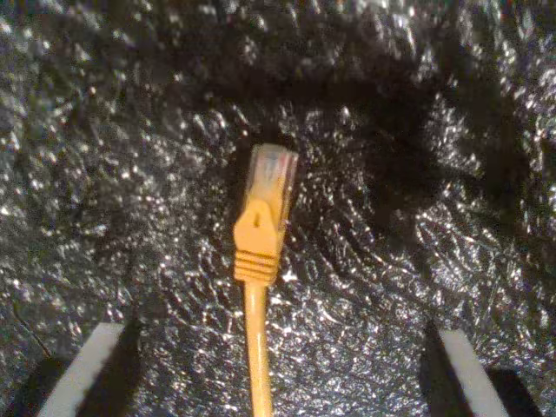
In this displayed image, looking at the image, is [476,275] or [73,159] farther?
[476,275]

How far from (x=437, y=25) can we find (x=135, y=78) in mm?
74

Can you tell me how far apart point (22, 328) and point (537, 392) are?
0.173 m

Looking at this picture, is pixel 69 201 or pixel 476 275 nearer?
pixel 69 201

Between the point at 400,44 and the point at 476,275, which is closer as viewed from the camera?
the point at 400,44

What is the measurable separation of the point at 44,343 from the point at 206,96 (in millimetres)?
92

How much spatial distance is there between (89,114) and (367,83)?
70 mm

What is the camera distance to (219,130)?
13.7 cm

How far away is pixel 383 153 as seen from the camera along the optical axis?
5.63 inches

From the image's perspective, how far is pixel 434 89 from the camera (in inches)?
5.34

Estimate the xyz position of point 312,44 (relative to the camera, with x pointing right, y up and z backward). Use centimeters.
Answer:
(0.7, 3.9, -12.8)

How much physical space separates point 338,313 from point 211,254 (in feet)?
0.147

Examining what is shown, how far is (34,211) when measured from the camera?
14.3 cm

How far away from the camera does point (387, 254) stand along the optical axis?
0.158m

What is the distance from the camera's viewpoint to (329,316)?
0.168 metres

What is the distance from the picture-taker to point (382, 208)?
151 mm

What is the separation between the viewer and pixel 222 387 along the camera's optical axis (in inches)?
6.97

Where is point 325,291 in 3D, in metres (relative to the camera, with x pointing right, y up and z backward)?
(0.013, -0.026, -0.163)

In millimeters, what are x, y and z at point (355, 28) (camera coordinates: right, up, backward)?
(17, 43, -127)

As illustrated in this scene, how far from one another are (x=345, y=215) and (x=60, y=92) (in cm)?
8.1

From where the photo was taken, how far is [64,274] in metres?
0.153
